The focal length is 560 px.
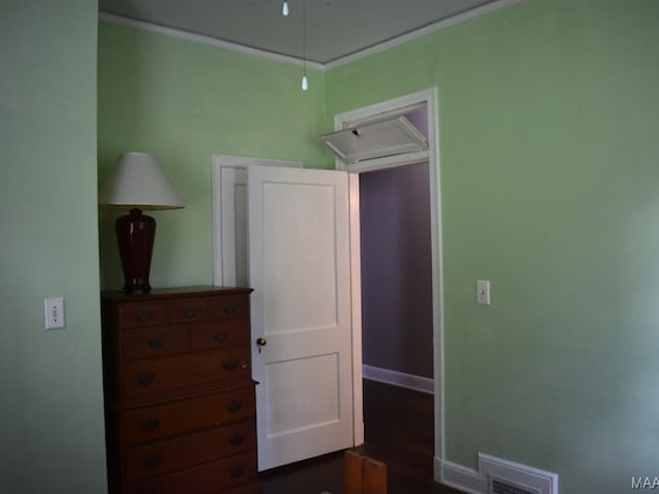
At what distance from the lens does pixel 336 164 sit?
4028 millimetres

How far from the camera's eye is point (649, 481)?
2.43 m

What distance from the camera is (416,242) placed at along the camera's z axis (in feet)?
17.4

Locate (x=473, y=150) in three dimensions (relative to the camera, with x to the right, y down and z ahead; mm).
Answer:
(801, -537, 3096)

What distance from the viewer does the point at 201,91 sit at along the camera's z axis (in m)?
3.47

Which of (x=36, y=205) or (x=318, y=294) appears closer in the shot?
(x=36, y=205)

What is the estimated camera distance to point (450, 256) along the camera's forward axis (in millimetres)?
3221

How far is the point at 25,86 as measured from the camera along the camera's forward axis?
213cm

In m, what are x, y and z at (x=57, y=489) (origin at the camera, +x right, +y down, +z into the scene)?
(-1.07, 0.95, 2.19)

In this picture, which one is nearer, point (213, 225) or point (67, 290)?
point (67, 290)

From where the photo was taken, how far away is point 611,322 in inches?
99.5

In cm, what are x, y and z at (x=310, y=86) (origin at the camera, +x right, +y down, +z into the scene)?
(-13, -116, 401)

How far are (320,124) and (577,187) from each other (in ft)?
6.49

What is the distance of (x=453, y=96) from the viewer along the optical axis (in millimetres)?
3194

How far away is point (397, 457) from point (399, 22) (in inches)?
107

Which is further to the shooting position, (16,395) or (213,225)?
(213,225)

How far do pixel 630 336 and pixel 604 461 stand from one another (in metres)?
0.60

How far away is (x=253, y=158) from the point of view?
3.69 meters

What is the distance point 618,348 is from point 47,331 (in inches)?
95.6

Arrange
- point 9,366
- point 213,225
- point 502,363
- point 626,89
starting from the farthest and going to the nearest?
point 213,225
point 502,363
point 626,89
point 9,366

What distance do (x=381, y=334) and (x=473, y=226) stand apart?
2.75 m

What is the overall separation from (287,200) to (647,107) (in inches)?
80.4

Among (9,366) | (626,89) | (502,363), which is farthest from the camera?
(502,363)
